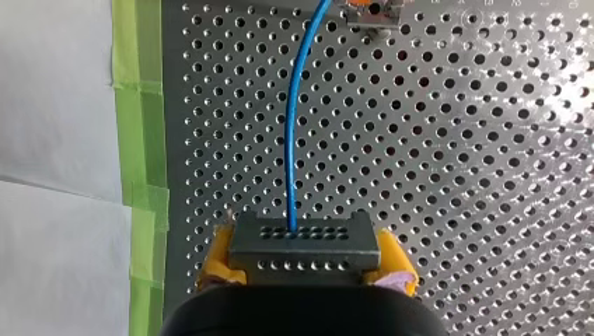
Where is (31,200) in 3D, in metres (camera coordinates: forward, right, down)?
(0.463, -0.292, 0.023)

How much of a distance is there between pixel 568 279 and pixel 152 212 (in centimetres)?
39.5

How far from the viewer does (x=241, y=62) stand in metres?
0.375

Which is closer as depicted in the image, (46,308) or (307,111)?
(307,111)

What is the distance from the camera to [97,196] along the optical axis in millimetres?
443

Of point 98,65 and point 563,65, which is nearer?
point 563,65

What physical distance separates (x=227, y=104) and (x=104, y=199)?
0.172m

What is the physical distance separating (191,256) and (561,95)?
36.7 cm

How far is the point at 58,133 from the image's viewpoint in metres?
0.433

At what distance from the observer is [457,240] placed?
1.240 feet

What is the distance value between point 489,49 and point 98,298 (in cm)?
47.1

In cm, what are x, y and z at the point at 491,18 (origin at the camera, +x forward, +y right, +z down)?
(32.8, 14.9, -12.5)

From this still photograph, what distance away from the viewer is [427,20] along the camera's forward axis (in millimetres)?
337

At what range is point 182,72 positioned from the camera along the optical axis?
38.9cm

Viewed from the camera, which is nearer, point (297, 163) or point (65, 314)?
point (297, 163)

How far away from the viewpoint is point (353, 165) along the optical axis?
1.244 ft

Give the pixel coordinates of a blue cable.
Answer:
(290, 128)

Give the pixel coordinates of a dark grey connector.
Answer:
[304, 244]

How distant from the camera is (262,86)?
37.7 cm
